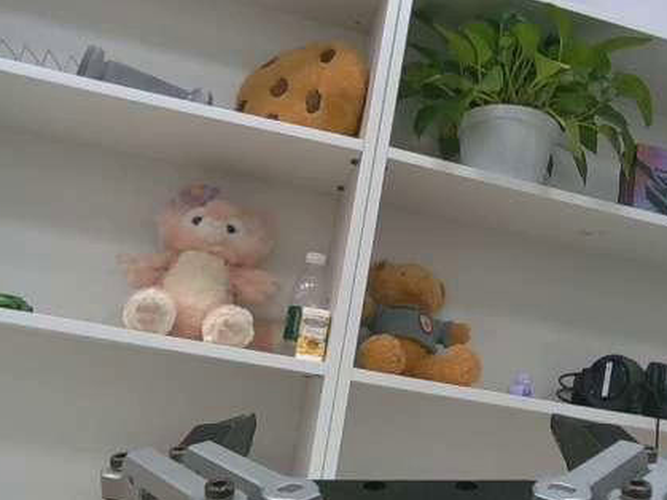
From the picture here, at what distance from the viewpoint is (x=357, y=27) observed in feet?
4.055

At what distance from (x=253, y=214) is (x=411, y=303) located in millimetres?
312

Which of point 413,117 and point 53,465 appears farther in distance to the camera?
point 413,117

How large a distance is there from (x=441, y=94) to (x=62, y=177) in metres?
0.679

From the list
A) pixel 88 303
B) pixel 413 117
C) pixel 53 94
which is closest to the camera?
pixel 53 94

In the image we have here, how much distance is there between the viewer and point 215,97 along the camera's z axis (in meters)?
1.186

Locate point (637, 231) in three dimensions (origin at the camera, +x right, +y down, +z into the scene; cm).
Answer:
(54.1, -3.3, 107.3)

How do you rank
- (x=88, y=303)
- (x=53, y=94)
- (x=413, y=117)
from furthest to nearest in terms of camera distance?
(x=413, y=117) > (x=88, y=303) > (x=53, y=94)

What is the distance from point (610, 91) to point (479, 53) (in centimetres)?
27.2

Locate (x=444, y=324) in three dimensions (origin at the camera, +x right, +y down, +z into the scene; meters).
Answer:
(0.197, 0.131, 1.084)

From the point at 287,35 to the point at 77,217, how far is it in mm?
516

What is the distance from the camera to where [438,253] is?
1.196 m

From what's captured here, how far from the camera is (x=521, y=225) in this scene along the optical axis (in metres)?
1.157

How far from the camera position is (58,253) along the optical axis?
1.094 meters

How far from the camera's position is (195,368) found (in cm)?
108.7

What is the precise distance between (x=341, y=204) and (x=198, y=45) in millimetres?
412

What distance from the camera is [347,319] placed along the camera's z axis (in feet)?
2.970

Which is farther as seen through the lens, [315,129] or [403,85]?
[403,85]

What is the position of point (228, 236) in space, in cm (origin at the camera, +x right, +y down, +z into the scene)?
(-16.9, -2.1, 102.8)

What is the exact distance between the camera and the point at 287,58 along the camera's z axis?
3.667 feet

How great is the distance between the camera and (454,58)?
3.632 ft

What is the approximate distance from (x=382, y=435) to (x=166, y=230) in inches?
20.50
